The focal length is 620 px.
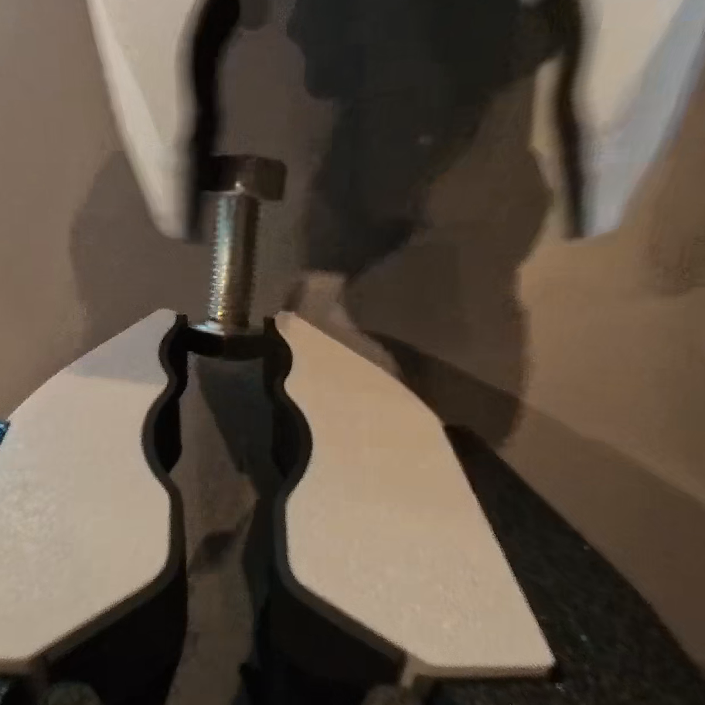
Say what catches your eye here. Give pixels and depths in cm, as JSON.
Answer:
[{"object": "silver bolt", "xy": [232, 256], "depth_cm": 12.6}, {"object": "dark nut", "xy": [226, 338], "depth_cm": 12.6}]

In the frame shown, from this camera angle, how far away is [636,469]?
0.472 feet

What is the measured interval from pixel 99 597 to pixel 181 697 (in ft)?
0.247

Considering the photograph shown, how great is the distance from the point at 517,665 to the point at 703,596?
87 mm

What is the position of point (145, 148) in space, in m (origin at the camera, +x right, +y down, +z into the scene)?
(-0.039, -0.038, 0.111)

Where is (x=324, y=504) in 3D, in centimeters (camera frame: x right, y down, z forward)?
(-0.4, 2.0, 8.2)

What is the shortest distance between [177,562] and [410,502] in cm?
3.1

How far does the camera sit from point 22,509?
72mm

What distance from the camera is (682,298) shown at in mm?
157

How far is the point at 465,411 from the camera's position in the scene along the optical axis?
14.6 centimetres

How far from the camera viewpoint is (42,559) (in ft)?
0.220

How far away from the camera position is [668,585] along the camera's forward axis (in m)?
0.137

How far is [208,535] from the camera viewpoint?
135 millimetres

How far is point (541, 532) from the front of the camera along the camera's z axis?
0.084 meters

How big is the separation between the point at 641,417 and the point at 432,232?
0.061 meters
